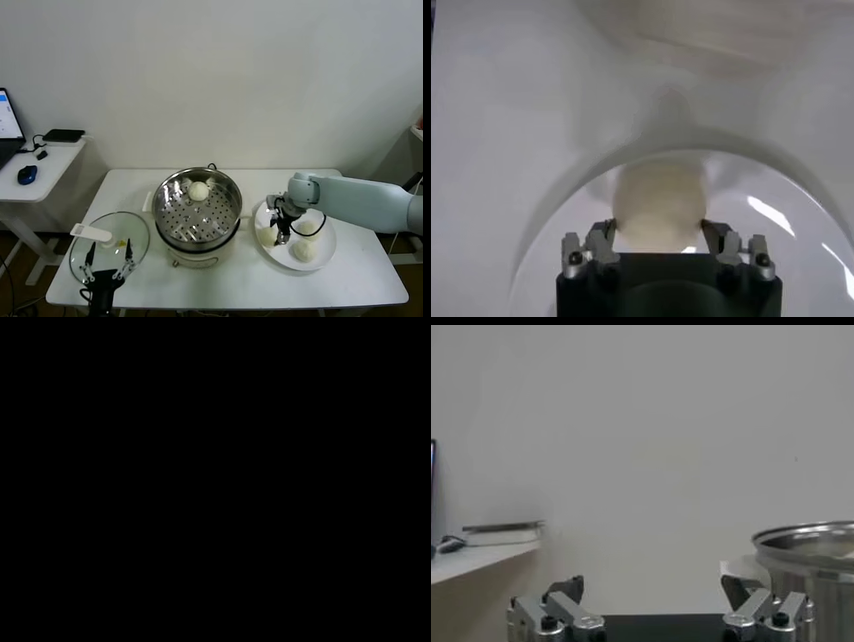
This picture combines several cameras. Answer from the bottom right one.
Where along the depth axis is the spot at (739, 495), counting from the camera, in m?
0.696 m

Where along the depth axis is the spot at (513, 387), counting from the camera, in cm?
76.5 cm

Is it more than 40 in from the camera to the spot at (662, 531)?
no

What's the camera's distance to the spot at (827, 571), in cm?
23.9 cm

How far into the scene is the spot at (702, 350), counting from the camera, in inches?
28.3 in

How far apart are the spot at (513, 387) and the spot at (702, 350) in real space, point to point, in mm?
412 mm

